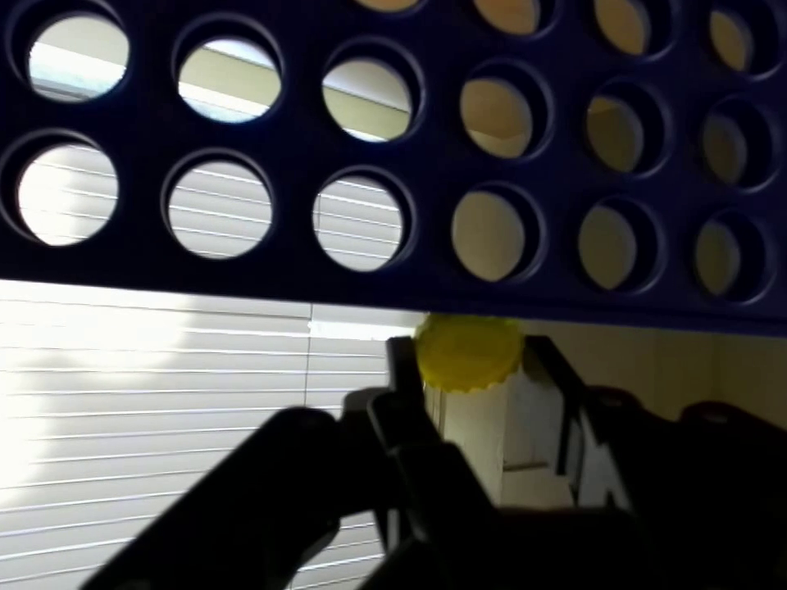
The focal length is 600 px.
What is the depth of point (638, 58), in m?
0.166
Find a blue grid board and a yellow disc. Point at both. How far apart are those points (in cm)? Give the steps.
Blue grid board: at (1, 124), depth ≈ 13.5 cm
Yellow disc: at (467, 345), depth ≈ 16.2 cm
Offset across the image ≈ 12.1 cm
Depth offset = 16.2 − 13.5 = 2.7 cm
Distance = √(offset across the image² + depth offset²) = √(12.1² + 2.7²) = 12.4 cm
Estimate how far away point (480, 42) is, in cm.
15.7
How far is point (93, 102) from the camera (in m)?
0.140
